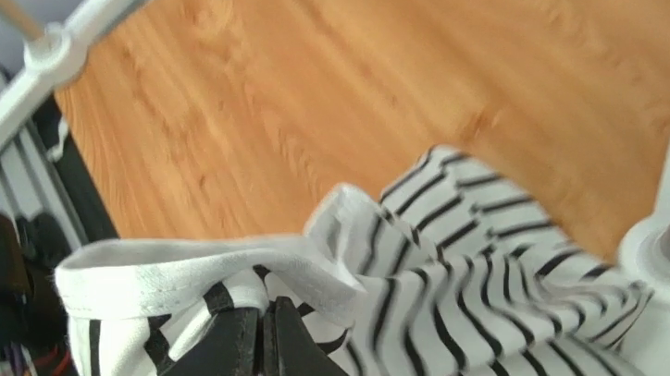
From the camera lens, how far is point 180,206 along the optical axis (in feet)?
1.620

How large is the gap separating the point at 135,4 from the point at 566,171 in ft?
1.465

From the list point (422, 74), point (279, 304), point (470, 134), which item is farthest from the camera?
point (422, 74)

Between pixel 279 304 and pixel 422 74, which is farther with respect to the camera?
pixel 422 74

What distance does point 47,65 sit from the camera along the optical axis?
566 millimetres

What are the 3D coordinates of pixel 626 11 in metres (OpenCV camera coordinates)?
(0.204, -0.124, 0.457)

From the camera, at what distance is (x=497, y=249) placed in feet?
1.267

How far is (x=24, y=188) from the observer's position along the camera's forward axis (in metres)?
0.548

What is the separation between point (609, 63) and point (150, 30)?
0.401 metres

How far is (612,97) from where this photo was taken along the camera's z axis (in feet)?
1.429

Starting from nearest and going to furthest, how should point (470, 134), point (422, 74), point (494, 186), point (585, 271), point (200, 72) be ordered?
point (585, 271)
point (494, 186)
point (470, 134)
point (422, 74)
point (200, 72)

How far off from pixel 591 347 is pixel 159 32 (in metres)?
0.460

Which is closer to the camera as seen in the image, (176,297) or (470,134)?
(176,297)

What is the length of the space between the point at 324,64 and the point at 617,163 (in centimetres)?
23.3

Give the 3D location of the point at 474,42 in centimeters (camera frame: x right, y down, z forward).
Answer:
(10.4, -11.0, 48.0)

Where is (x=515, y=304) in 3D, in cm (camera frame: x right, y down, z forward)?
(10.0, 6.5, 34.1)

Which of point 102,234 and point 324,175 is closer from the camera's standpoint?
point 324,175

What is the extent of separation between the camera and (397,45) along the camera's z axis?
498mm

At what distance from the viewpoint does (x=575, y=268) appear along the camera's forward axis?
373 mm

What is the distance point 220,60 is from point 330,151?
0.148 meters

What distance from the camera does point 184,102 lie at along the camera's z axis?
53.5 centimetres

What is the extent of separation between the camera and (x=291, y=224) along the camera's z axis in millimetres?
460

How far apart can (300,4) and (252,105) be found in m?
0.104
